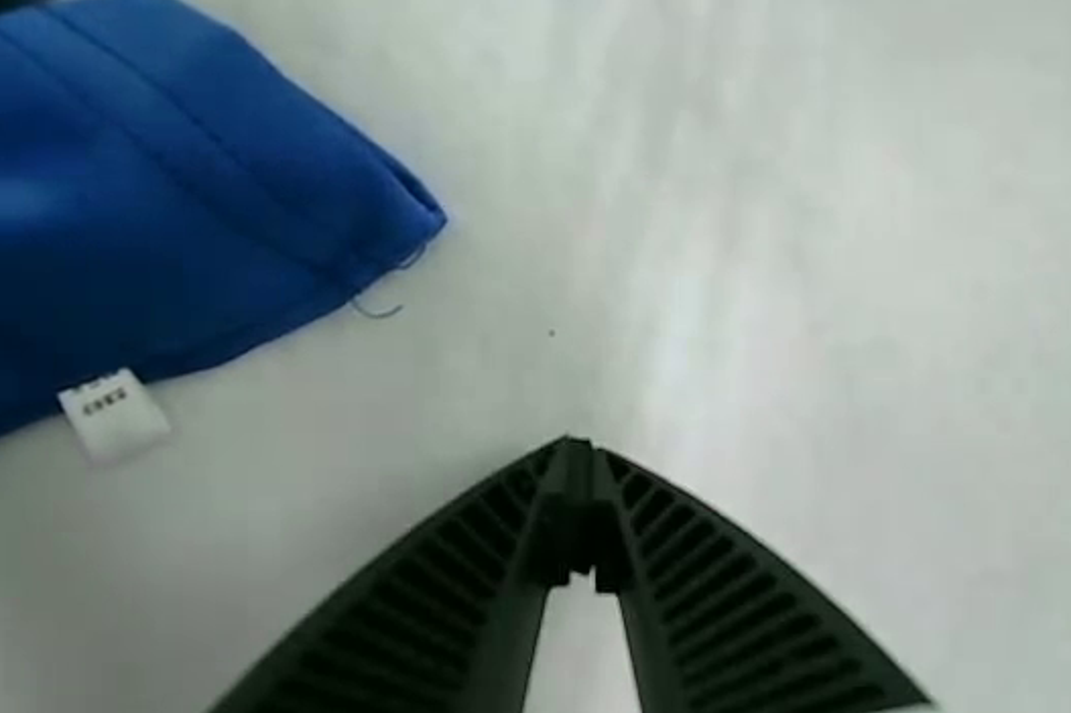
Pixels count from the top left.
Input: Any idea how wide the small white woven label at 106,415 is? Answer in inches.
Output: ~0.5 inches
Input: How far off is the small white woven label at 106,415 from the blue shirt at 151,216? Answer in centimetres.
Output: ~4.7 centimetres
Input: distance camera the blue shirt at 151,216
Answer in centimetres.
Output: ~10.9 centimetres
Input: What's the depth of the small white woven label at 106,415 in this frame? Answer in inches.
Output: ~5.5 inches
